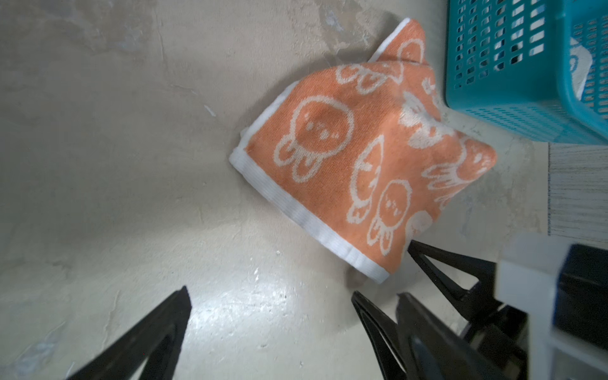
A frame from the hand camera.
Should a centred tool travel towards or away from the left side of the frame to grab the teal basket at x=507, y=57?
away from
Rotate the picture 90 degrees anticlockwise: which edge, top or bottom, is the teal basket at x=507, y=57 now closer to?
top
